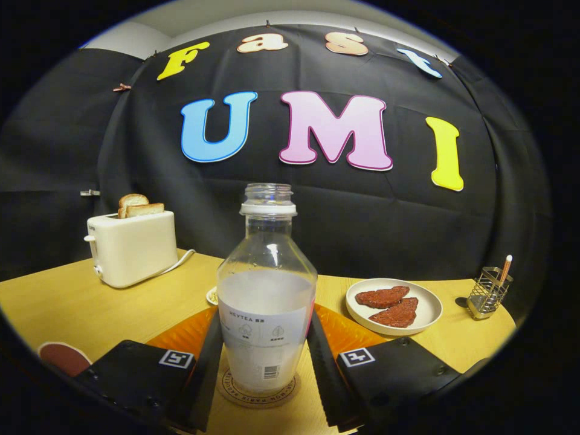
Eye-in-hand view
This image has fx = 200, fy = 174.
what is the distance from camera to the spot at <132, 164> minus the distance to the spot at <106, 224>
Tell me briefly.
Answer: Around 41.3 cm deeper.
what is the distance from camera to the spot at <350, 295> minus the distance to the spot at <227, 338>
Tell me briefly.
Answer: Around 22.0 cm deeper.
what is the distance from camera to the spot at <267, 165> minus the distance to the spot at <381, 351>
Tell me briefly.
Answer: Around 50.2 cm deeper.
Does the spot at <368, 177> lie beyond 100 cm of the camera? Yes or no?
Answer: no
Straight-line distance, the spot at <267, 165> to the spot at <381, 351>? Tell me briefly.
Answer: They're about 57.1 cm apart.
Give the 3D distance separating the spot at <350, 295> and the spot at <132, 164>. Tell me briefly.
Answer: Estimated: 100.1 cm.
